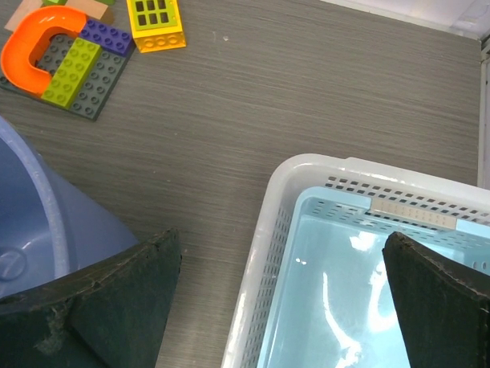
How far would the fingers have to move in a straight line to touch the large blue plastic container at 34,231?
That's about 0.389 meters.
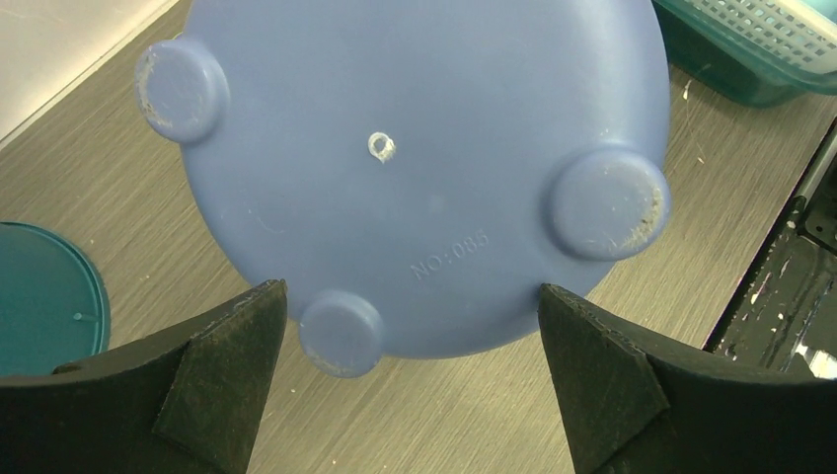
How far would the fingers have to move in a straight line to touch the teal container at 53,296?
That's about 0.408 meters.
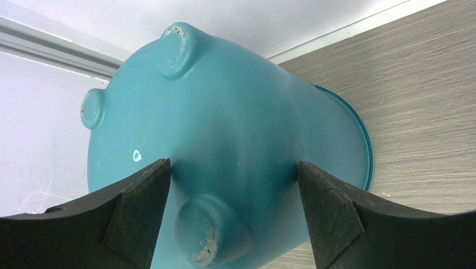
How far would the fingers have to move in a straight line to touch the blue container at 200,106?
That's about 0.041 meters.
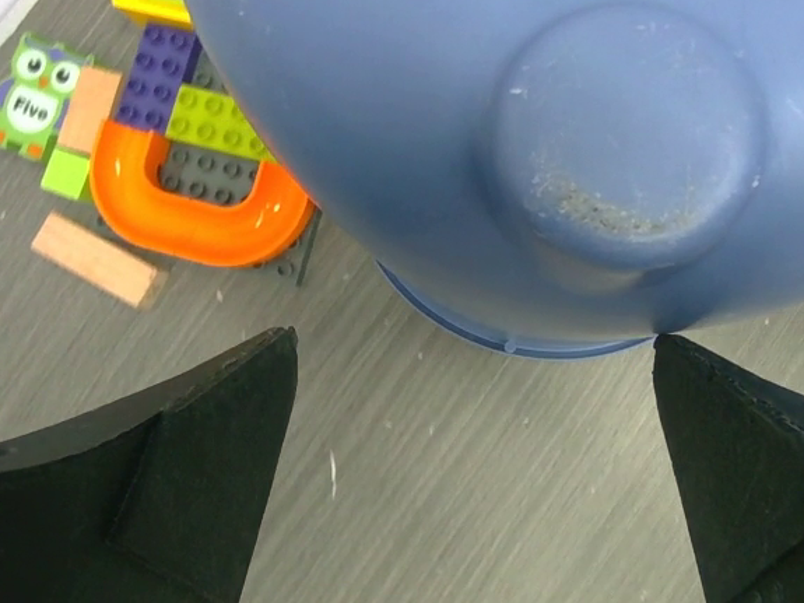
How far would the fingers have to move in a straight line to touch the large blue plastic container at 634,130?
That's about 0.081 meters.
